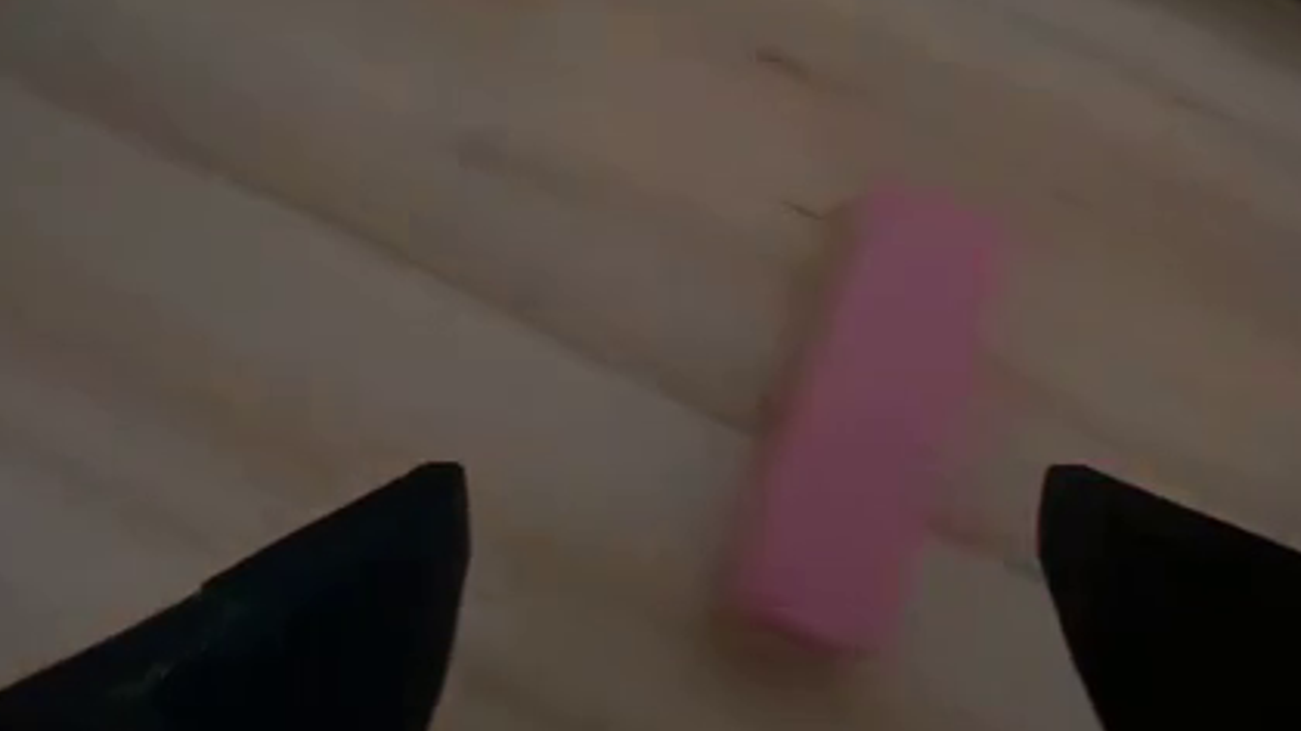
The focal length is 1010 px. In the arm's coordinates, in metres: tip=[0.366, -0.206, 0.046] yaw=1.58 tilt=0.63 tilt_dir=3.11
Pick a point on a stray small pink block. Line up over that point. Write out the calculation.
Stray small pink block: at (847, 490)
Going straight down, the gripper lands at: (722, 532)
Offset right in the picture ~ 0.018 m
Offset up in the picture ~ 0.005 m
Picture right, in the arm's axes = (cos(yaw), sin(yaw)) = (cos(1.58), sin(1.58)) = (-0.009, 1.000)
Picture up, in the arm's axes = (-sin(yaw), cos(yaw)) = (-1.000, -0.009)
Move = offset right * picture right + offset up * picture up = 0.018 * (-0.009, 1.000) + 0.005 * (-1.000, -0.009) = (-0.005, 0.018) m
Goal = tip + move = (0.366, -0.206) + (-0.005, 0.018) = (0.361, -0.188) m
Length of the move = sqrt((-0.005)**2 + 0.018**2) = 0.019 m
Lined up before the move (within 0.02 m)? 0.019 < 0.02, so yes
